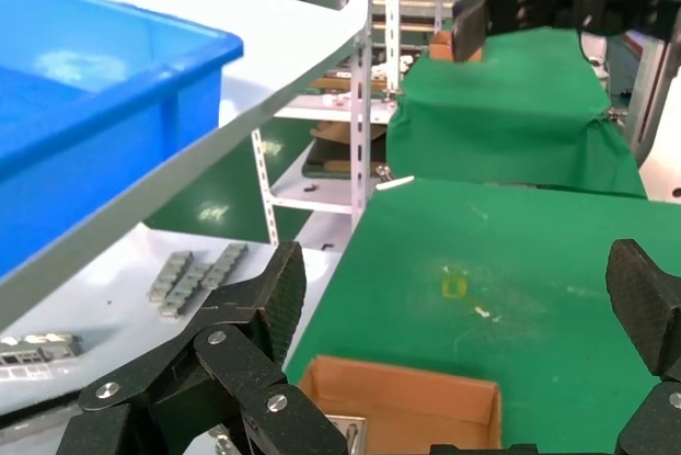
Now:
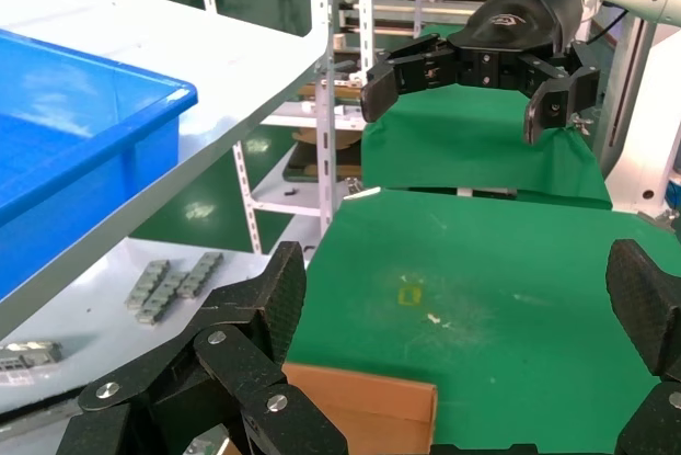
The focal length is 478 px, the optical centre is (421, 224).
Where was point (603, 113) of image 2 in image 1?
[631, 110]
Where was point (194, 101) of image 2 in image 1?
[239, 53]
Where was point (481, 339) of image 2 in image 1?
[536, 334]
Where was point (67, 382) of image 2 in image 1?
[87, 377]
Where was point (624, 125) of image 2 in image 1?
[654, 121]
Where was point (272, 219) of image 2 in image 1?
[290, 216]
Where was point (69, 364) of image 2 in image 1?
[89, 358]
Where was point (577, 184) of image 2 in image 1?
[612, 179]
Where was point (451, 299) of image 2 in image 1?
[499, 292]
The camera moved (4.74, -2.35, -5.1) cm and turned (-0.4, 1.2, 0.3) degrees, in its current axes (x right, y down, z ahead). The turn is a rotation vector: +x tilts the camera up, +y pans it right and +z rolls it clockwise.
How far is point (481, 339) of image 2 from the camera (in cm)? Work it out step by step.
In image 1: (536, 334)
Lens distortion: small
With the camera's turn undone = (536, 334) rotated by (0.4, -1.2, -0.3) degrees = (526, 329)
Disparity in x = 526 − 481 = 45 px
Pixels from centre = 526 − 421 = 105 px
Depth = (focal length × move right − pixels from centre × move ahead) / disparity = (478 × 4.74 − 105 × (-5.1)) / 45 = (2265.72 − (-535.5)) / 45 = 2801.22 / 45 = 62.2 cm
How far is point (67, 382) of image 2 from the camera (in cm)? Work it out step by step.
In image 1: (87, 377)
Lens distortion: small
With the camera's turn undone = (87, 377) rotated by (0.4, -1.2, -0.3) degrees = (73, 377)
Disparity in x = 73 − 67 = 6 px, too small to triangulate
Estimated depth ≈ 67.4 cm
